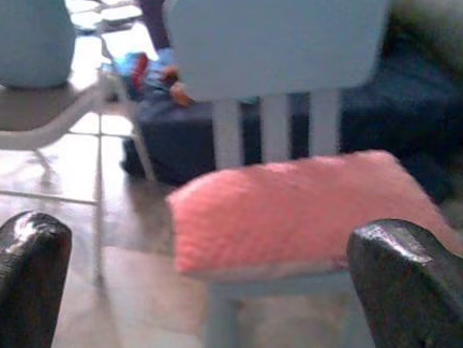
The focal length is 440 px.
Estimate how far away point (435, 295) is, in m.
0.070
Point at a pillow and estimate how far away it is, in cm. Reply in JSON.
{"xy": [267, 221], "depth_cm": 65.2}
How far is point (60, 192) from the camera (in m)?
1.397
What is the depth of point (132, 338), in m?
0.956
